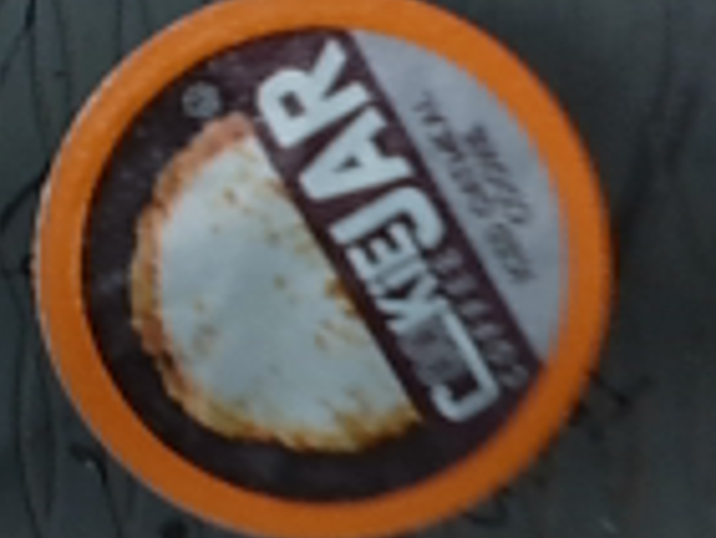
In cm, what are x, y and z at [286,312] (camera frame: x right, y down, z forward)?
(-0.6, 0.4, 13.8)

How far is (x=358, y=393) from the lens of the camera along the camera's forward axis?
0.140 meters

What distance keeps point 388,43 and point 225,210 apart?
20 millimetres

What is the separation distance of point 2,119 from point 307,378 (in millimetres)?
59

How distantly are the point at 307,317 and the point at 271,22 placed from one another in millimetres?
26

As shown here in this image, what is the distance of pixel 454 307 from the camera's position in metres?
0.139

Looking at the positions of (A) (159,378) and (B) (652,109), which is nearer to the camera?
(A) (159,378)

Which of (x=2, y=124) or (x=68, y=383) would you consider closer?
(x=68, y=383)

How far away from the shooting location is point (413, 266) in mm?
138

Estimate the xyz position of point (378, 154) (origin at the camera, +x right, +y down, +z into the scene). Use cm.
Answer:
(0.2, -1.0, 13.6)

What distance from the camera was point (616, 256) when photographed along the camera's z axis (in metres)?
0.184

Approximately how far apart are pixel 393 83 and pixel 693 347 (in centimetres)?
6.8

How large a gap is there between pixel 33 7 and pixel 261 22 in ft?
0.166

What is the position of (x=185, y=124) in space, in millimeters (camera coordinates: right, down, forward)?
(-15, -13, 135)

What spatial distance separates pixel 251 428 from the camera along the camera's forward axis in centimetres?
14.0

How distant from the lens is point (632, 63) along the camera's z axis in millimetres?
180

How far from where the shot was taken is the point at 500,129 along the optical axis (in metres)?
0.136

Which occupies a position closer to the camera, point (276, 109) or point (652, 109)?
point (276, 109)

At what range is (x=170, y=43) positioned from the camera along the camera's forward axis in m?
0.134

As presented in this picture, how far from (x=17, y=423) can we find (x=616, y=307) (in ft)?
0.237

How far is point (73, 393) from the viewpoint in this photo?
13.8 cm
